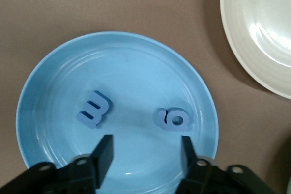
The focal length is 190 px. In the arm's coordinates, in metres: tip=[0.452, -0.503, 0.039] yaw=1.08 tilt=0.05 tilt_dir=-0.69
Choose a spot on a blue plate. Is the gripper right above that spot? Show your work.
Blue plate: at (60, 71)
Spot straight below the gripper: (149, 131)
Offset right in the image ~ -0.088 m
Offset up in the image ~ 0.067 m
Image right, in the arm's axes = (cos(yaw), sin(yaw)) = (cos(1.08), sin(1.08)) = (0.471, 0.882)
Image up, in the arm's axes = (-sin(yaw), cos(yaw)) = (-0.882, 0.471)
Move = offset right * image right + offset up * image up = -0.088 * (0.471, 0.882) + 0.067 * (-0.882, 0.471) = (-0.101, -0.046) m
Target = tip + move = (0.452, -0.503) + (-0.101, -0.046) = (0.351, -0.549) m
Length of the move = sqrt((-0.101)**2 + (-0.046)**2) = 0.111 m
Lined up (within 0.02 m)? 0.111 >= 0.02, so no
